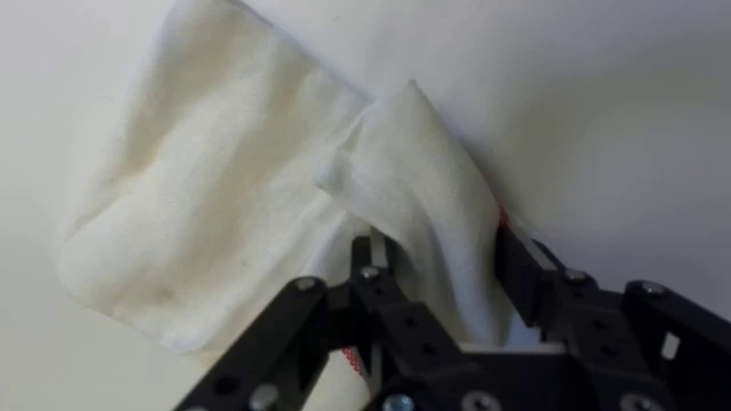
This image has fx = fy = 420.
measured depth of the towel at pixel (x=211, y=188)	6.9 inches
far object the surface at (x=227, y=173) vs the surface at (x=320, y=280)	the surface at (x=227, y=173)
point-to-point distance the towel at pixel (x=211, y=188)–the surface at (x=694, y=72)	7.6 inches
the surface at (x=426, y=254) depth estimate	5.9 inches
